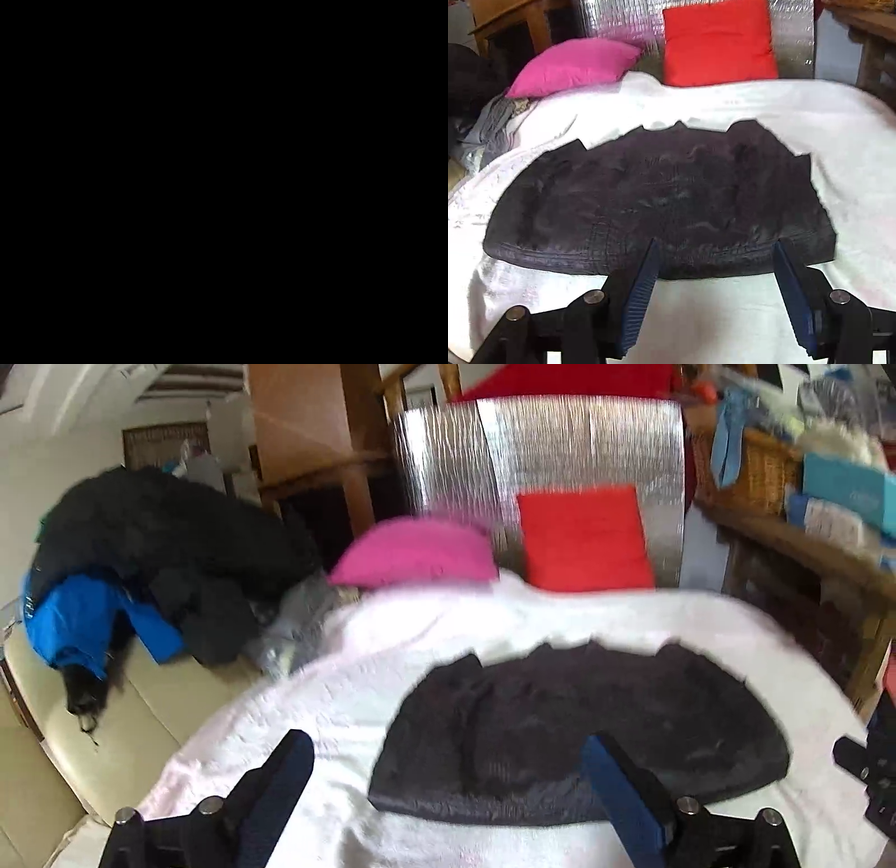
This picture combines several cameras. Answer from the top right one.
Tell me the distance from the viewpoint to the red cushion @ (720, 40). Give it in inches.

34.2 inches

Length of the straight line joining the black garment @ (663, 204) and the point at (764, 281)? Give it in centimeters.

15.5 centimeters

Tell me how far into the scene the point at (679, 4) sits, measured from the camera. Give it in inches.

37.5 inches

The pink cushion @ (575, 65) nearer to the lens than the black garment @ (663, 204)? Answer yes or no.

no

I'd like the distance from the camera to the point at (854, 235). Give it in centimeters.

30.6 centimeters

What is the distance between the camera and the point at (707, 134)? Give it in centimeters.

53.3 centimeters

